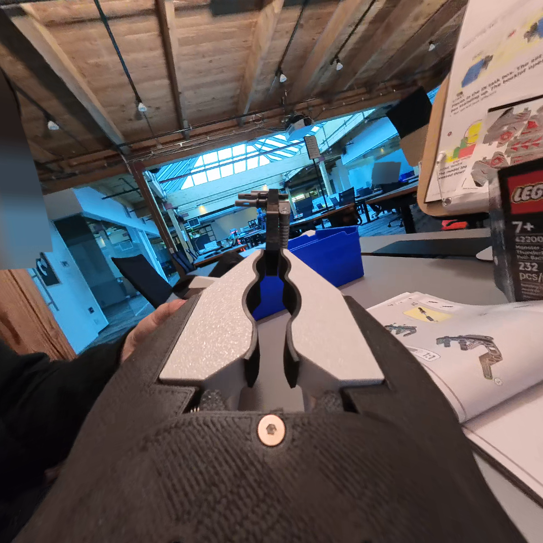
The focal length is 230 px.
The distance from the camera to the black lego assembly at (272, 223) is 5.6in.
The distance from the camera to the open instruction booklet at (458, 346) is 6.5in.
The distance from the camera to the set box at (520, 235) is 7.3in.
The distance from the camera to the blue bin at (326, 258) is 16.9in.
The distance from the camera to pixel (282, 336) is 13.5in.
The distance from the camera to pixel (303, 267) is 4.4in.
